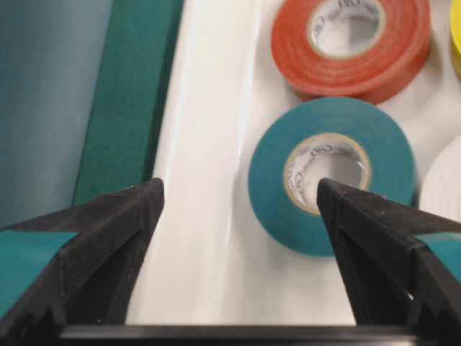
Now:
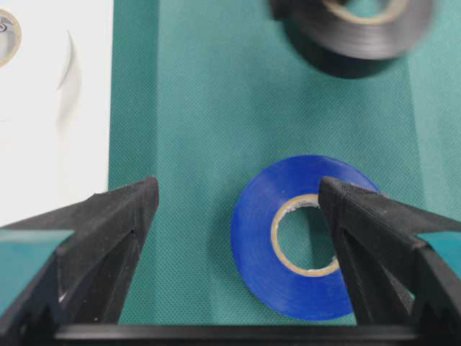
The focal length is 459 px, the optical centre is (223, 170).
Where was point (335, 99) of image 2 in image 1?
out of view
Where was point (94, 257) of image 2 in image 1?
on the gripper
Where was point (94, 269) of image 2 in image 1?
on the gripper
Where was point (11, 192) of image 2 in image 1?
out of view
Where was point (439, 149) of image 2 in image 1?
out of view
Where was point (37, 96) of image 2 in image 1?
out of view
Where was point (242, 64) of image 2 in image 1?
out of view
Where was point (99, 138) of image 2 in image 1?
out of view
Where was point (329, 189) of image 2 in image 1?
on the gripper
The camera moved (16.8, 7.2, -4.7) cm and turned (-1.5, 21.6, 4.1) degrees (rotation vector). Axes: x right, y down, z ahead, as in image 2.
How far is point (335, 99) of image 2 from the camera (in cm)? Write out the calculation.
Same point in image 1: out of view, so can't triangulate
Depth ~ 24.4 cm
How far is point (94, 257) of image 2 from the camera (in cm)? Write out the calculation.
Same point in image 1: it moves with the camera, so can't triangulate
Depth ~ 11.2 cm
